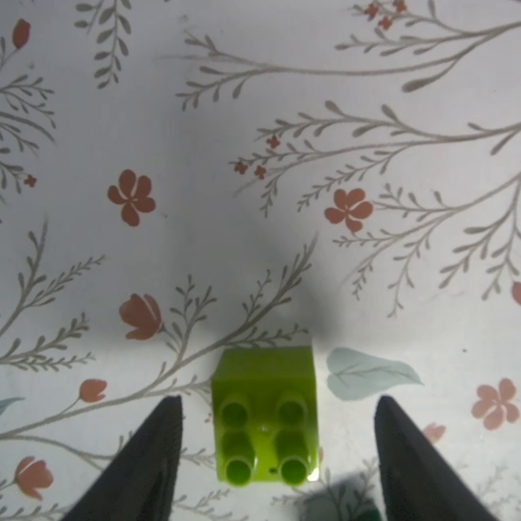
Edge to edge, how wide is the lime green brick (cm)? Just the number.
3.0
